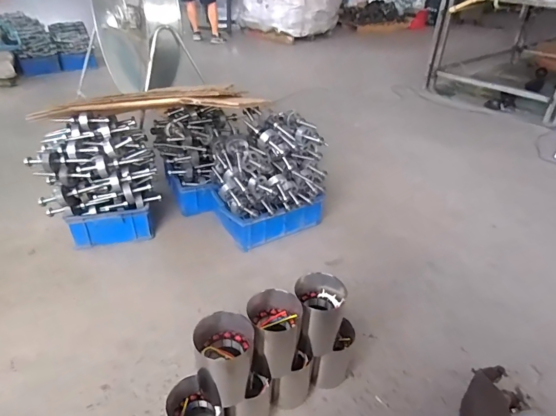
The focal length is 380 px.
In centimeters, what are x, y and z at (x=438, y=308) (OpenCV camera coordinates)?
(54.6, 34.1, 130.4)

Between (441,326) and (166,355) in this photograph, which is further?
(441,326)

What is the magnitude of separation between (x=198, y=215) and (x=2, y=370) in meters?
0.823

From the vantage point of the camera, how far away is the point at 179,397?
857mm

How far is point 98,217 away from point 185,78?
87.3 centimetres

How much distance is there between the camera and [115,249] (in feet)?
4.714

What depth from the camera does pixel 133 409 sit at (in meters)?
0.937

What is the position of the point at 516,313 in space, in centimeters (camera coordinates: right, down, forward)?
(80.2, 35.4, 128.7)

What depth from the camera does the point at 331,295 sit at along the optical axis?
3.062ft

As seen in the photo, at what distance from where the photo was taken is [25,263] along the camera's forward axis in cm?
132.1

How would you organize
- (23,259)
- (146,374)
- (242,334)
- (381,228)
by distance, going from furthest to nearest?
(381,228) → (23,259) → (146,374) → (242,334)

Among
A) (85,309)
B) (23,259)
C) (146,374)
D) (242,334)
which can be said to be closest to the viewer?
(242,334)

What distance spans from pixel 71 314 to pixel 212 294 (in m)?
0.428

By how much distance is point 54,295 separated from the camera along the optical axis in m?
1.225

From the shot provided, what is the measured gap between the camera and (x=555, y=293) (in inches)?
49.54

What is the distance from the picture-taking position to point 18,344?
3.482ft

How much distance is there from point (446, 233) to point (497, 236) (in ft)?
0.731

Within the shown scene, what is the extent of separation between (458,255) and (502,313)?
24.5 cm

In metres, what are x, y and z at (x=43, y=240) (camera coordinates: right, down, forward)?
(-0.870, 0.119, 1.420)

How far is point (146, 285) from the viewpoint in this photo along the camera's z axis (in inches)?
51.18

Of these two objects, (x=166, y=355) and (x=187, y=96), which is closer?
(x=166, y=355)

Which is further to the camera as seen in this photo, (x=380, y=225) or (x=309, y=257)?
(x=380, y=225)

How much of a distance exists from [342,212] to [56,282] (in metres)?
1.113
